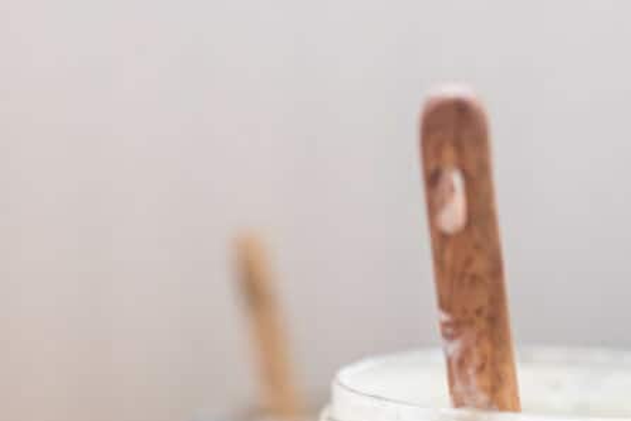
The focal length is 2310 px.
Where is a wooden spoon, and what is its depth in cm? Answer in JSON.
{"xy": [468, 252], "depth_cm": 43.2}
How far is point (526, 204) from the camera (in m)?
0.72
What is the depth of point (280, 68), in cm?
72.2
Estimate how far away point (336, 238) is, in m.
0.73
